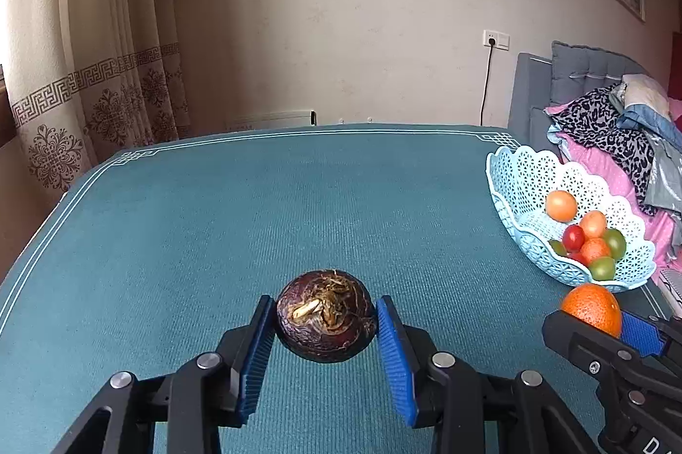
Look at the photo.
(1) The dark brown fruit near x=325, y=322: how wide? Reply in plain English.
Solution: Close to 4.0 cm.
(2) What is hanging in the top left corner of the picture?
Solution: A patterned curtain
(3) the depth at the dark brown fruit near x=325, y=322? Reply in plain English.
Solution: It's about 10.6 cm away.
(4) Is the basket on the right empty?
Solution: No, it holds several items
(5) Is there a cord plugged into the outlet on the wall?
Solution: Yes, a black cord
